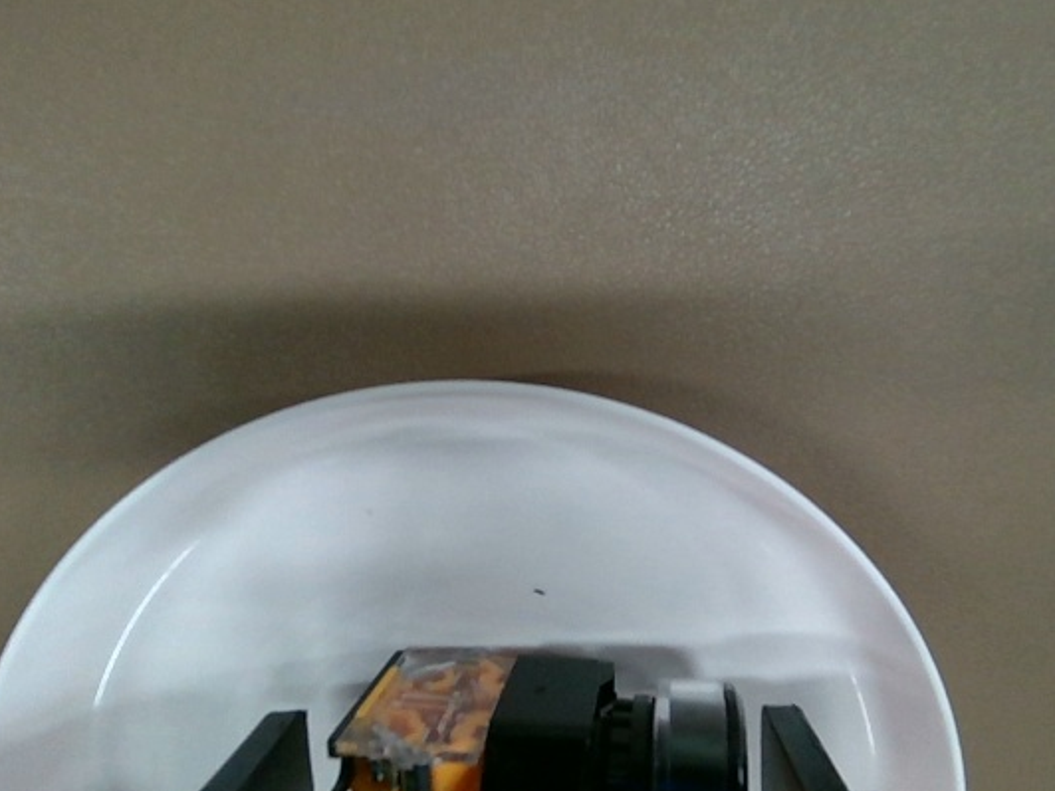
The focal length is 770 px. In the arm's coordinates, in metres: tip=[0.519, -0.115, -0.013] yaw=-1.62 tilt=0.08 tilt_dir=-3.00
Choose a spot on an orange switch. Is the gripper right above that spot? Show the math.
Orange switch: pixel (524, 766)
Going straight down, the gripper lands at: (534, 722)
Offset right in the image ≈ 0.000 m
Offset up in the image ≈ 0.017 m, after correcting for the viewing angle (in raw pixels, the point is below the landing spot)
Image right, in the arm's axes = (cos(yaw), sin(yaw)) = (cos(-1.62), sin(-1.62)) = (-0.049, -0.999)
Image up, in the arm's axes = (-sin(yaw), cos(yaw)) = (0.999, -0.049)
Move = offset right × image right + offset up × image up = 0.000 × (-0.049, -0.999) + 0.017 × (0.999, -0.049) = (0.017, -0.001) m
Goal = tip + move = (0.519, -0.115) + (0.017, -0.001) = (0.536, -0.116) m
Distance to move = √(0.017² + (-0.001)²) = 0.017 m
Lined up (within 0.02 m)? 0.017 < 0.02, so yes
